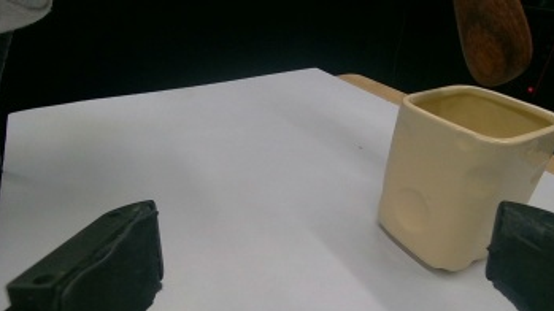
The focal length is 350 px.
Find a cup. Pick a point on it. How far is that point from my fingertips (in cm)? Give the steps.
Where the fingertips would meet: at (321, 210), depth ≈ 11.2 cm
Cup: at (469, 176), depth ≈ 20.1 cm
Ahead = object depth − fingertip depth = 20.1 − 11.2 = 8.9 cm
Right of the fingertips ≈ 9.3 cm
Down from the fingertips ≈ -1.4 cm
Total distance = √(ahead² + right² + down²) = √(8.9² + 9.3² + (-1.4)²) = 12.9 cm
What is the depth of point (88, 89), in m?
0.76
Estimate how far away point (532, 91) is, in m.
1.71
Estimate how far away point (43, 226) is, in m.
0.28
